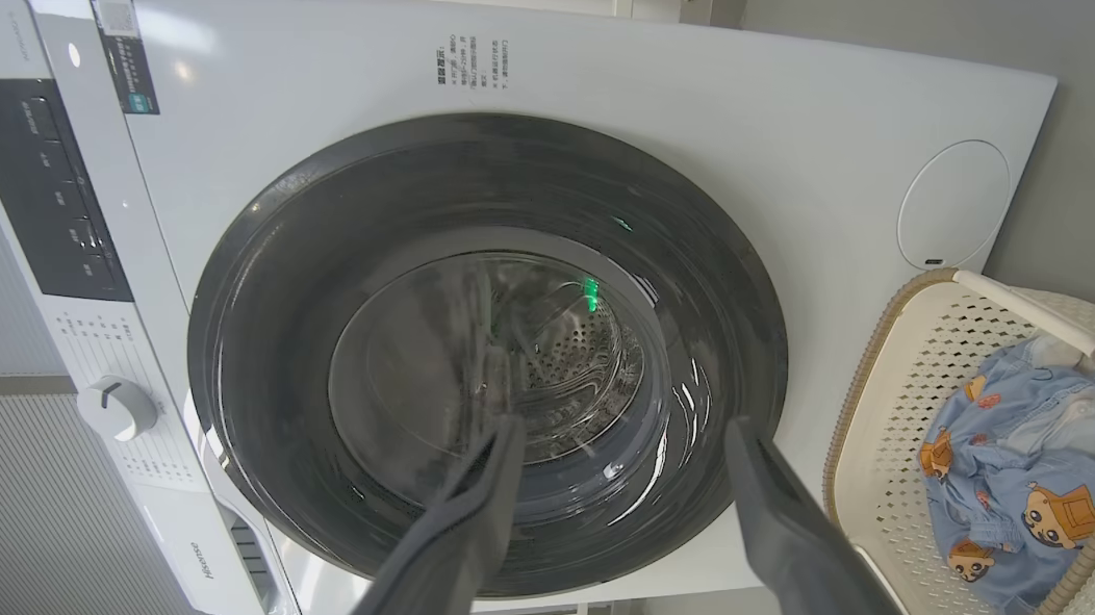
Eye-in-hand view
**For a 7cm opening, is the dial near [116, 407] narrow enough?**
yes

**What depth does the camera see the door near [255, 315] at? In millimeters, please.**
356mm

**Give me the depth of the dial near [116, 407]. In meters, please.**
0.403m

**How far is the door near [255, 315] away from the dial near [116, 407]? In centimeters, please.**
17.4cm

